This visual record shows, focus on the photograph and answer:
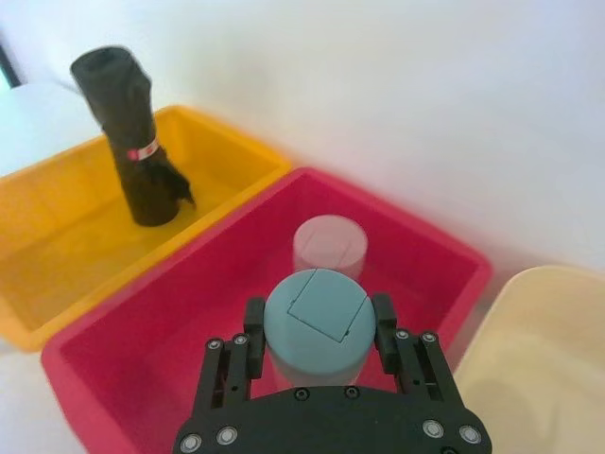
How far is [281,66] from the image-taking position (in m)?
0.315

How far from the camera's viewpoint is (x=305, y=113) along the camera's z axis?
0.328 metres

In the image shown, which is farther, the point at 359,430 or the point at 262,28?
the point at 262,28

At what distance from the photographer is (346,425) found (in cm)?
10.3

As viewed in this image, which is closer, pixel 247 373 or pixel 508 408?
pixel 247 373

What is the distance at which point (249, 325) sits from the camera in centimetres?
15.7

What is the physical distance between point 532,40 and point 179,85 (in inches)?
13.55

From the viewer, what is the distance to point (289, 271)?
330 millimetres

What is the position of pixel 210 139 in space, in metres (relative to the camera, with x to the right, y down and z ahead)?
(-0.097, -0.090, 0.383)

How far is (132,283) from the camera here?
23.9 centimetres

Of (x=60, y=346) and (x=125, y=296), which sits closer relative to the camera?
(x=60, y=346)

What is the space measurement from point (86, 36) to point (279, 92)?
317mm

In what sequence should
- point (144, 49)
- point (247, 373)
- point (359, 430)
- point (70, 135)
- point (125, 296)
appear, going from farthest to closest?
point (70, 135) → point (144, 49) → point (125, 296) → point (247, 373) → point (359, 430)

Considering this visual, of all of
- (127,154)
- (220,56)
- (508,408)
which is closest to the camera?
(508,408)

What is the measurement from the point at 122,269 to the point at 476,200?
30.2cm

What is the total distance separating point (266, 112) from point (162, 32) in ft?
0.478

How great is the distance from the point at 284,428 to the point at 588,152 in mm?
228

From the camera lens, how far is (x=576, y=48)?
192 millimetres

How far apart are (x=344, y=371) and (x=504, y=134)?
186 mm

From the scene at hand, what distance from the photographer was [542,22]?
0.637ft

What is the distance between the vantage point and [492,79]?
0.224 meters

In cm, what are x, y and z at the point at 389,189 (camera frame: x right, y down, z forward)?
(7.3, -3.2, 31.7)

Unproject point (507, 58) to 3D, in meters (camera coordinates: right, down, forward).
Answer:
(0.118, -0.098, 0.213)
